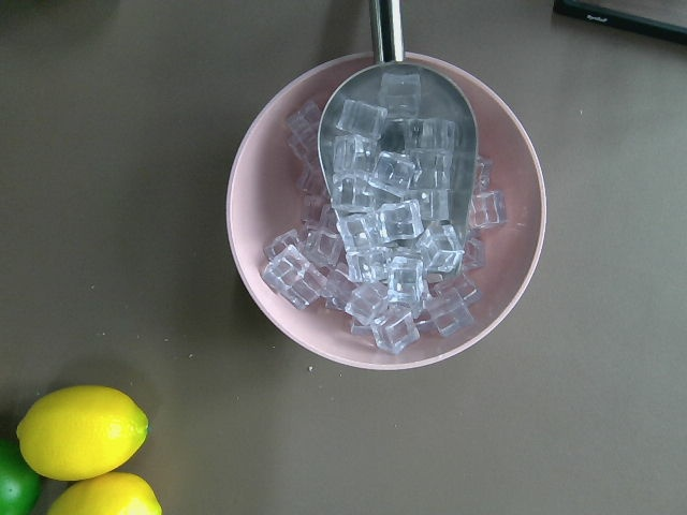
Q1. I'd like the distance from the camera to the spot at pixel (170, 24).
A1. 15.8 in.

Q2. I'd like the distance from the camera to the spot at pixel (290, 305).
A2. 13.5 in.

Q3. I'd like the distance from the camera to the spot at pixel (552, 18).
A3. 15.8 in.

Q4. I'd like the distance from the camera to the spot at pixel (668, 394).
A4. 16.0 in.

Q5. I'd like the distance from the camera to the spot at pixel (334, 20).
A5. 15.8 in.

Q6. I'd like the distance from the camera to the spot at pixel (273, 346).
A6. 16.0 in.

